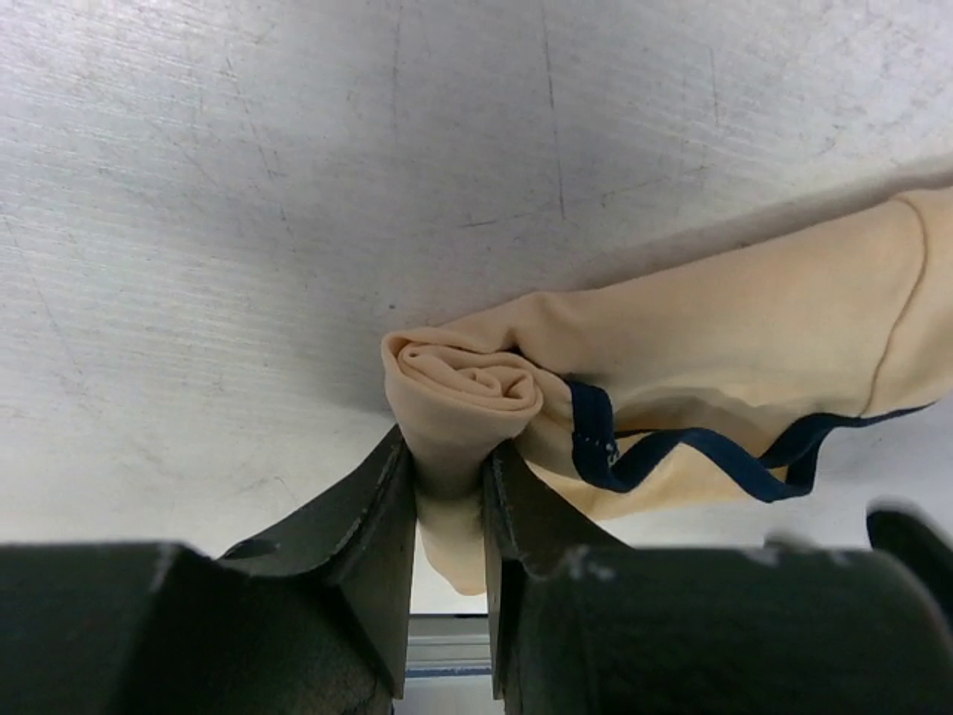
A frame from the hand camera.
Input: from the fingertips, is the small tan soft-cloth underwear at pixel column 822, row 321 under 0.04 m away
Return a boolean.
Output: false
